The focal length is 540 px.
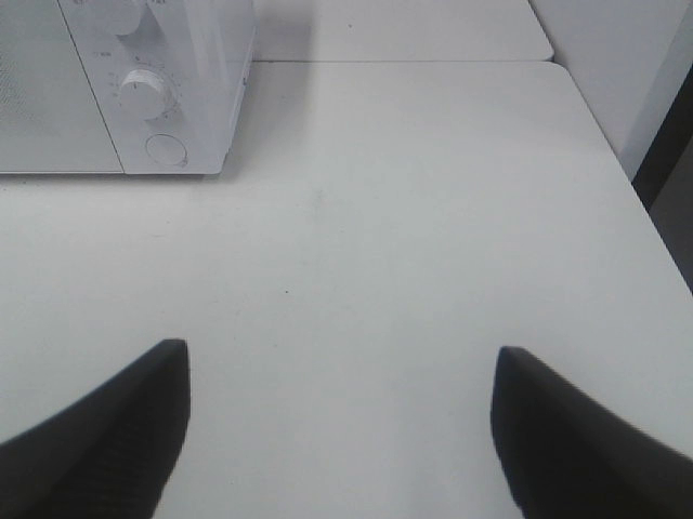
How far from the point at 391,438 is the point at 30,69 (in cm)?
39.2

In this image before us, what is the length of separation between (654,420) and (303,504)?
9.18 inches

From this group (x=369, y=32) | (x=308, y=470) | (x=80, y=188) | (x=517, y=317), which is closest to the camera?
(x=308, y=470)

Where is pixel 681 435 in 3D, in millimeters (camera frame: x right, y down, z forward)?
(215, 125, 351)

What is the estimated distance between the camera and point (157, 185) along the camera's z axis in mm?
522

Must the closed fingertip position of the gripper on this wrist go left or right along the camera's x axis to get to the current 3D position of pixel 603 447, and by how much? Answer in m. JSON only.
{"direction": "right", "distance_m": 0.038}

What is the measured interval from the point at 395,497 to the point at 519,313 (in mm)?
170

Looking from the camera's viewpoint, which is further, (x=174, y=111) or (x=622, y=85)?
(x=622, y=85)

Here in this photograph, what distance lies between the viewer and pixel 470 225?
485 mm

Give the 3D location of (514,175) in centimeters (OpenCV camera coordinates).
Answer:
(16.4, -6.3, 53.2)

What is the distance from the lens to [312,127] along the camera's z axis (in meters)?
0.589

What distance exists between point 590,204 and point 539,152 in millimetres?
84

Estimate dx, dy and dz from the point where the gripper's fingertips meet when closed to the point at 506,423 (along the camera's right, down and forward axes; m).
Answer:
(0.033, 0.007, -0.007)

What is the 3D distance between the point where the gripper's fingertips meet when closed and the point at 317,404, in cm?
25.8

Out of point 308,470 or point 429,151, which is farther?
point 429,151

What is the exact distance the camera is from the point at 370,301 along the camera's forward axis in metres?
0.426

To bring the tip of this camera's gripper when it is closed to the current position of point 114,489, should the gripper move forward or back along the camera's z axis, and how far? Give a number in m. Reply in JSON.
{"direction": "back", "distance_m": 0.039}

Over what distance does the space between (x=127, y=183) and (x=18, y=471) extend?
19.49 inches

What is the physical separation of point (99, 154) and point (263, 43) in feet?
1.021

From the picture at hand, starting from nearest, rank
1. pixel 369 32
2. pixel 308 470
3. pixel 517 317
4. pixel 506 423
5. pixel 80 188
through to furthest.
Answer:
pixel 506 423 < pixel 308 470 < pixel 517 317 < pixel 80 188 < pixel 369 32

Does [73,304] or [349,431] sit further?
[73,304]

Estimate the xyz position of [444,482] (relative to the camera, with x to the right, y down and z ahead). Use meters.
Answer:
(0.059, 0.147, 0.330)

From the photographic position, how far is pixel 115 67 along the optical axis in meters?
0.431

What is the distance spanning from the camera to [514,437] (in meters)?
0.109

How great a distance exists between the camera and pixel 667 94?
506 mm

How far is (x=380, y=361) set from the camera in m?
0.388

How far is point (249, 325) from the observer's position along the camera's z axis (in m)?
0.409
